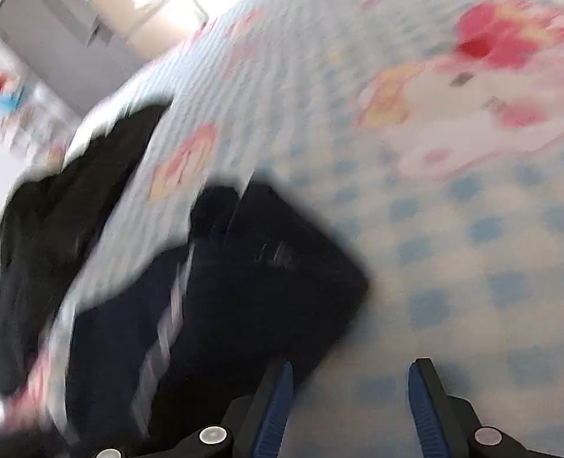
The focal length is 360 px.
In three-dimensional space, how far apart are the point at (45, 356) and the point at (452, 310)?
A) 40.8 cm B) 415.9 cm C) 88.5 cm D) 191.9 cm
A

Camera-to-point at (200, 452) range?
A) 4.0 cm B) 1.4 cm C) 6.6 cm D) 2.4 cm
C

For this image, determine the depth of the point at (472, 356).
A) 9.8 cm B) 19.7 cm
A

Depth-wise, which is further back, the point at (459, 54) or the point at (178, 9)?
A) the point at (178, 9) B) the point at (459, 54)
A

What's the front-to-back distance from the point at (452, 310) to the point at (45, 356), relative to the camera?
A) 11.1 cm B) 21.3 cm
B

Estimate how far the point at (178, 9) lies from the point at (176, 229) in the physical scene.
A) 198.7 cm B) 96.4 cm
A

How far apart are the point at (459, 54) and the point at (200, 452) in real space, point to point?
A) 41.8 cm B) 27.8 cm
B

